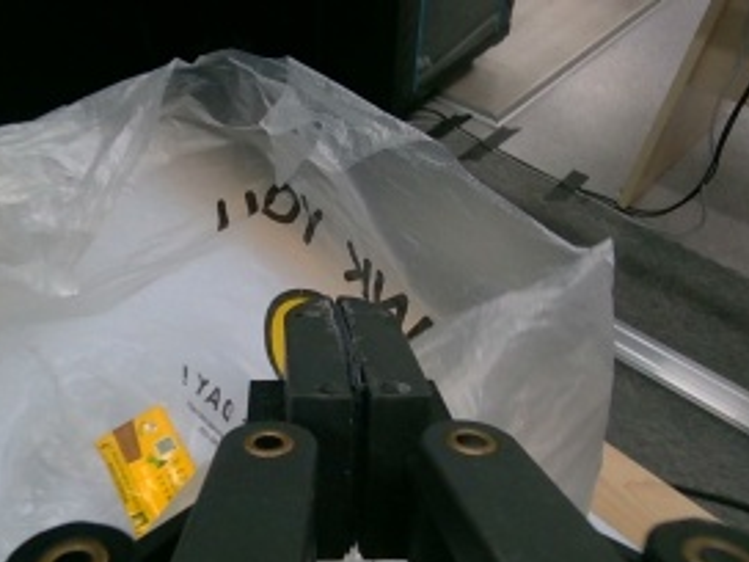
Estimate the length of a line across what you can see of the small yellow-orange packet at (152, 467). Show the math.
Real span ≈ 3.9 cm
Opposite edges: (116, 486), (187, 450)
Apparent span = √((187 − 116)² + (486 − 450)²) = 80 px
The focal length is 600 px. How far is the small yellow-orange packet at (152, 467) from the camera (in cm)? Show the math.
Depth = focal length × real span ÷ apparent span = 600 × 3.9 ÷ 80 = 29.2 cm
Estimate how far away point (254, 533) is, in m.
0.06
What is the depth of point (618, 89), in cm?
184.1
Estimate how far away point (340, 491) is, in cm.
8.3
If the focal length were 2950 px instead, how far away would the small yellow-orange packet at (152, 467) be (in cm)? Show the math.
Depth = focal length × real span ÷ apparent span = 2950 × 3.9 ÷ 80 = 143.8 cm
